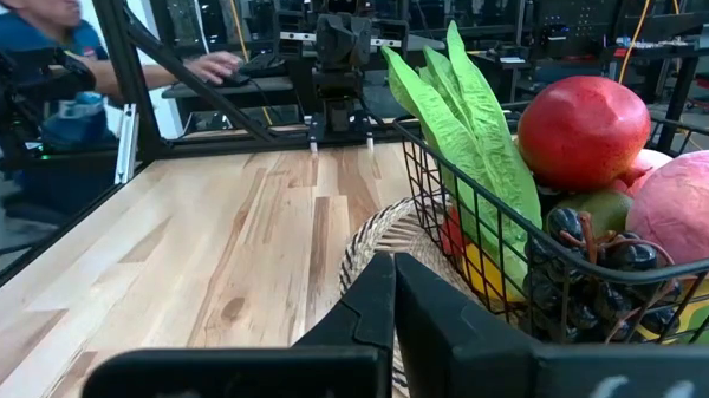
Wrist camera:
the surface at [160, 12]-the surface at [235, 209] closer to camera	surface at [235, 209]
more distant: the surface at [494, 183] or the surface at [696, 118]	surface at [696, 118]
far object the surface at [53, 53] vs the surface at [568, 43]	surface at [568, 43]
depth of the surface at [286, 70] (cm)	108.4
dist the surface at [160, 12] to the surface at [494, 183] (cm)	387.8
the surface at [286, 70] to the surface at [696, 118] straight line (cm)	375.4
